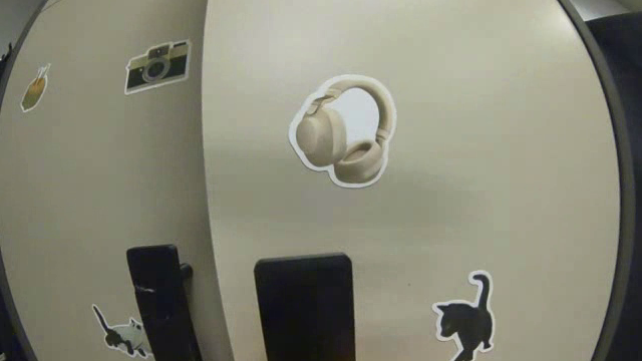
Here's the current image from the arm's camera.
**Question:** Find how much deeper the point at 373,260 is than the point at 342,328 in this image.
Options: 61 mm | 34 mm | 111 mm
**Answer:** 34 mm

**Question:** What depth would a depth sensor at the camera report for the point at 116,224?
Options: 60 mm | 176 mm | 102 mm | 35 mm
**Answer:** 176 mm

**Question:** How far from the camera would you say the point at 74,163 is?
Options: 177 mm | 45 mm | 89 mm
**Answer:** 177 mm

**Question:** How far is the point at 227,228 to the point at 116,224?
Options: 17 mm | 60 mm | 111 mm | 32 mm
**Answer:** 111 mm

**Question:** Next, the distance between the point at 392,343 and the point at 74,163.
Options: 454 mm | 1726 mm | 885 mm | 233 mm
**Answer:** 233 mm

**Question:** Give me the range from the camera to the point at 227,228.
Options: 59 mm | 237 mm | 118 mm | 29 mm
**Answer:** 118 mm

